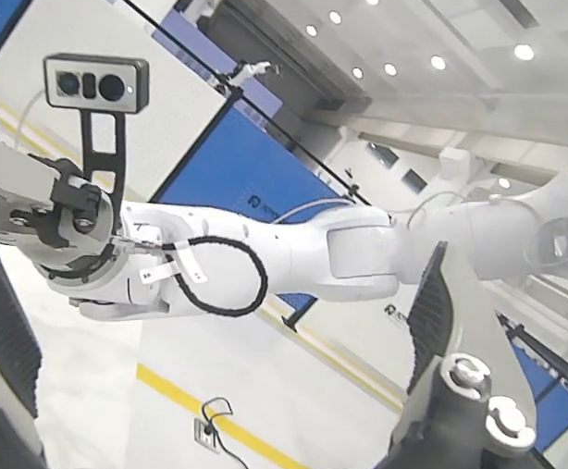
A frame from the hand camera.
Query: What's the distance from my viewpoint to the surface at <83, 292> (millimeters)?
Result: 321mm
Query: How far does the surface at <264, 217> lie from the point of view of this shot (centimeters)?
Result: 337.4cm
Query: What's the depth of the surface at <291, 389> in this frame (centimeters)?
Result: 273.1cm
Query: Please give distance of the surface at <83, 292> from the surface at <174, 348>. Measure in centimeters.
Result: 183.5cm
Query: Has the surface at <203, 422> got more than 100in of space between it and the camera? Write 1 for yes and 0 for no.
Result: 0
